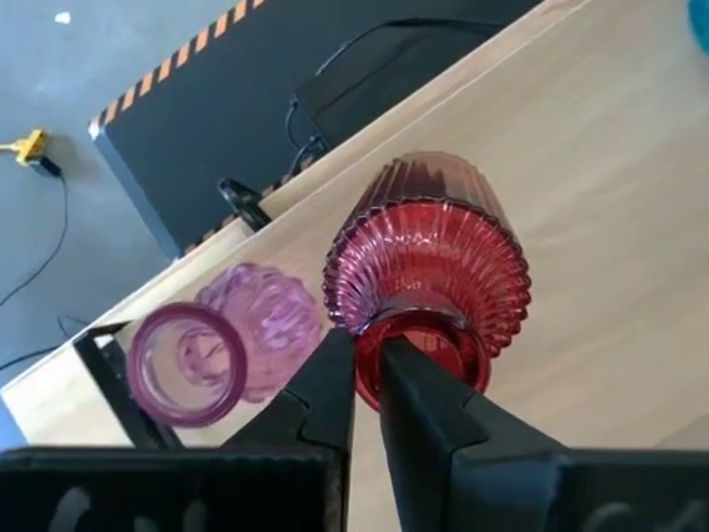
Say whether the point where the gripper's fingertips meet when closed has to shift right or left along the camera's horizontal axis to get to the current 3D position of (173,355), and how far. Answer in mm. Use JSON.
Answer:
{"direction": "left", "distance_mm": 62}

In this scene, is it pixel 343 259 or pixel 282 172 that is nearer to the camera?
pixel 343 259

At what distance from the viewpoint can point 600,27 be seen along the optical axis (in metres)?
0.237

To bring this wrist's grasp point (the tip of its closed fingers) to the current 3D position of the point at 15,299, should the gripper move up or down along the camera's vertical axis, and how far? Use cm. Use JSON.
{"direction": "down", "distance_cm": 7.6}

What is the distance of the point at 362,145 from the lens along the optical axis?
39.1 centimetres

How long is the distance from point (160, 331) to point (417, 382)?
0.308ft

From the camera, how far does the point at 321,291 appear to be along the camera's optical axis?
0.806 ft

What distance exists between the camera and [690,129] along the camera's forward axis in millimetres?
234

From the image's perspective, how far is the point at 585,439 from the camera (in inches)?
9.35

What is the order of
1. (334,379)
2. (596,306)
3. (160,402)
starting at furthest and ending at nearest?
(596,306) → (160,402) → (334,379)

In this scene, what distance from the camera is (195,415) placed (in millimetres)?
137

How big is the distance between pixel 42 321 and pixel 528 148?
4.796 ft

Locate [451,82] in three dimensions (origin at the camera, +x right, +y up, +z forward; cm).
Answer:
(7.7, 14.7, 38.9)

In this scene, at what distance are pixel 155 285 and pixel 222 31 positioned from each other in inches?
42.12

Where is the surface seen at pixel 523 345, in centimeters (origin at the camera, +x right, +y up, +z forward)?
(8.3, -3.9, 23.9)

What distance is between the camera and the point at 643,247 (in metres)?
0.235

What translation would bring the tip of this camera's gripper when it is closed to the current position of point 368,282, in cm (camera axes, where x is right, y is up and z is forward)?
(0.0, 1.6, 0.7)

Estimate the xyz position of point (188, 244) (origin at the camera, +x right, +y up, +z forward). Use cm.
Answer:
(-44.4, 5.7, 125.3)

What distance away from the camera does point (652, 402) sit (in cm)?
23.5

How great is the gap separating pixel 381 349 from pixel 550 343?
0.170 meters

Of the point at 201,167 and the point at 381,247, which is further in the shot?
the point at 201,167

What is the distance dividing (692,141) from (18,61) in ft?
5.386

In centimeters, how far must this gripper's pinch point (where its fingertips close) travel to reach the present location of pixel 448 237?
3.3

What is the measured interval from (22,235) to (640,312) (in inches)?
60.48

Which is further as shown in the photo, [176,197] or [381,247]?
[176,197]

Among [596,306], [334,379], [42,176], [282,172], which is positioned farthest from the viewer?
[42,176]

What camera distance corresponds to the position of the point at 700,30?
9.00 inches
